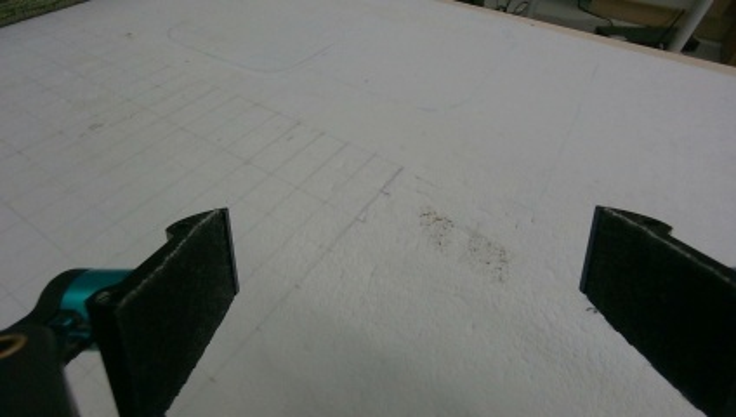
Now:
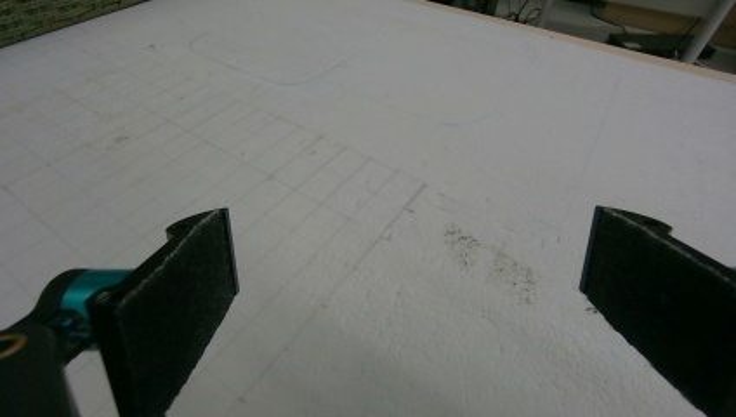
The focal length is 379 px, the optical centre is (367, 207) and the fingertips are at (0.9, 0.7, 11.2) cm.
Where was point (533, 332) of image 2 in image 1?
[505, 309]
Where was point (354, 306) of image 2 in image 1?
[328, 286]
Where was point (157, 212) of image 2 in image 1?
[130, 198]
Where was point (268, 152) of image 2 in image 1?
[245, 138]
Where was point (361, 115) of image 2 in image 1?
[340, 101]
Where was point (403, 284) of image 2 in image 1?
[377, 264]
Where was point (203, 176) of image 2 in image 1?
[179, 162]
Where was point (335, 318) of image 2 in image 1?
[308, 298]
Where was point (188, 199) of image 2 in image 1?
[163, 185]
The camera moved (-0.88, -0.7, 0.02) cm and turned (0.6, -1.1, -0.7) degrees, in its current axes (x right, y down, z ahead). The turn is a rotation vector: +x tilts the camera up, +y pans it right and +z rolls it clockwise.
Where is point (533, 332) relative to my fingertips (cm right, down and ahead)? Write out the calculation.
Match in image 1: (505, 309)
Lens distortion: small
Without the rotation = (505, 309) rotated by (-0.6, 1.1, 0.7) degrees = (512, 316)
Shift in x = 512 - 533 = -21 px
Pixels from centre = 512 - 367 = 145 px
Depth = (focal length * move right - pixels from centre * move ahead) / shift = (379 * (-0.88) - 145 * 0.02) / (-21) = (-333.52 - 2.9) / (-21) = -336.42 / (-21) = 16.0 cm
Right of the camera = (x - centre x) * depth / focal length = (533 - 367) * 16.0 / 379 = 7.0 cm
Down from the camera = (y - centre y) * depth / focal length = (332 - 207) * 16.0 / 379 = 5.3 cm
From the fingertips = (right, down, depth) - fingertips = (7.0, 5.3, 16.0) - (0.9, 0.7, 11.2) = (6.1, 4.6, 4.8) cm
Is that point where the fingertips would close? no
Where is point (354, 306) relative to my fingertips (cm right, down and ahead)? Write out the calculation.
Match in image 1: (328, 286)
Lens distortion: small
Without the rotation = (328, 286) rotated by (-0.6, 1.1, 0.7) degrees = (334, 290)
Shift in x = 334 - 354 = -20 px
Pixels from centre = 334 - 367 = -33 px
Depth = (focal length * move right - pixels from centre * move ahead) / shift = (379 * (-0.88) - (-33) * 0.02) / (-20) = (-333.52 - (-0.66)) / (-20) = -332.86 / (-20) = 16.6 cm
Right of the camera = (x - centre x) * depth / focal length = (354 - 367) * 16.6 / 379 = -0.6 cm
Down from the camera = (y - centre y) * depth / focal length = (306 - 207) * 16.6 / 379 = 4.3 cm
From the fingertips = (right, down, depth) - fingertips = (-0.6, 4.3, 16.6) - (0.9, 0.7, 11.2) = (-1.5, 3.6, 5.4) cm
Is that point where the fingertips would close? no
